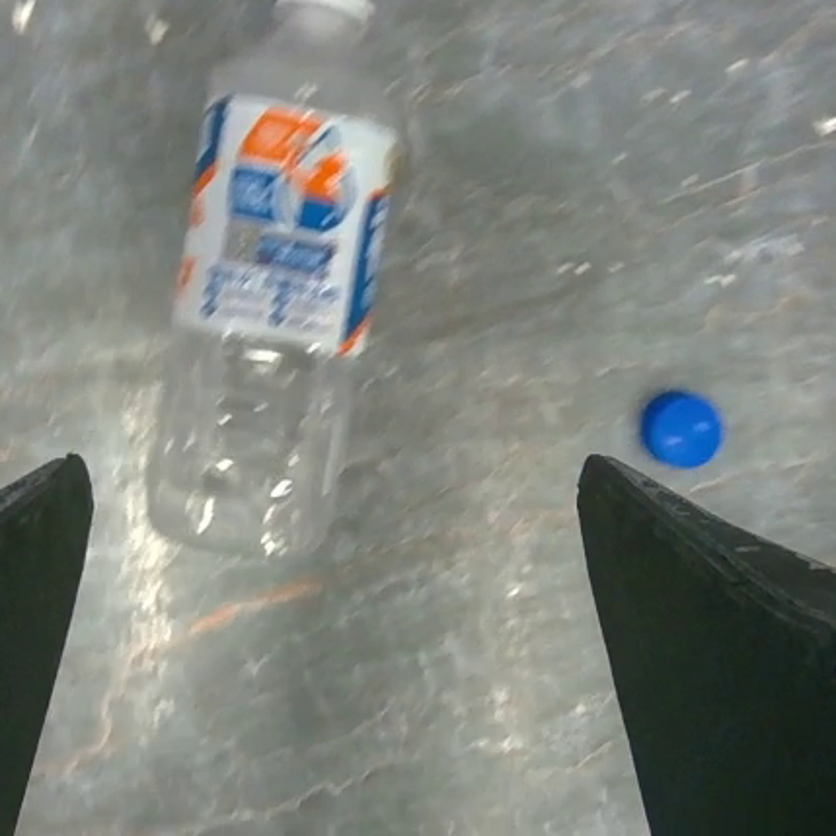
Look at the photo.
Query: Hey, quick one: which is bigger in the real world, the blue cap at (679, 418) or the bottle?
Result: The bottle.
Query: Going by the image alone, is the bottle on the right or the left of the blue cap at (679, 418)?
Result: Left.
Query: In the camera image, is the blue cap at (679, 418) up or down from the bottle?
Result: Down.
